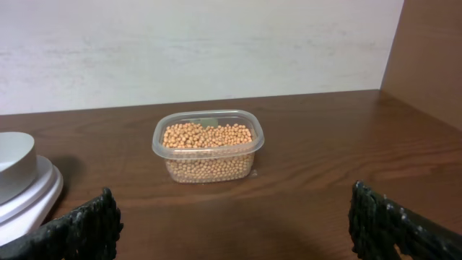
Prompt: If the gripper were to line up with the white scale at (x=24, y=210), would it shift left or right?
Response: Left.

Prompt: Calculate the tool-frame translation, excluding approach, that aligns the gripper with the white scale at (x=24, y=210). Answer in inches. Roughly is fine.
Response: 10 in to the left and 5 in down.

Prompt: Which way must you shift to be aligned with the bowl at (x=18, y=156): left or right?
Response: Left.

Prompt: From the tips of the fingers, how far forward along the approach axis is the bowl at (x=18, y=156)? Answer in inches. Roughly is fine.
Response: 6 in.

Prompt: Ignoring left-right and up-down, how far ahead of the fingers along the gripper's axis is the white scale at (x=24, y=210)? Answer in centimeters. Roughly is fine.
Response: 14 cm.

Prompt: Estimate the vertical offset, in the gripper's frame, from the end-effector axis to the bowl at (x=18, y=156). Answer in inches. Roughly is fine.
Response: 3 in down.

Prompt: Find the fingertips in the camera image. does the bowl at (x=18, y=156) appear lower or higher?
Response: Higher.

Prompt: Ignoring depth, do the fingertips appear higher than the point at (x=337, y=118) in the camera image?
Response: No.

